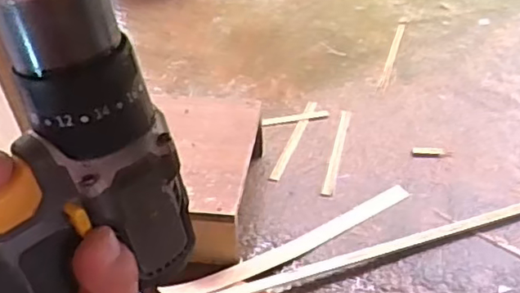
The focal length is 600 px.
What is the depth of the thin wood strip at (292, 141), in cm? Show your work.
Opposite edges: (314, 101), (272, 181)
Actual span ≈ 20.9 cm
Span in the image = sqrt((314 - 272)^2 + (181 - 101)^2) = 90 px
Depth = focal length * actual span / span in the image = 600 * 20.9 / 90 = 139.3 cm
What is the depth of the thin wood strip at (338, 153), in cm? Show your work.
Opposite edges: (348, 111), (326, 196)
Actual span ≈ 20.1 cm
Span in the image = sqrt((348 - 326)^2 + (196 - 111)^2) = 88 px
Depth = focal length * actual span / span in the image = 600 * 20.1 / 88 = 137.0 cm
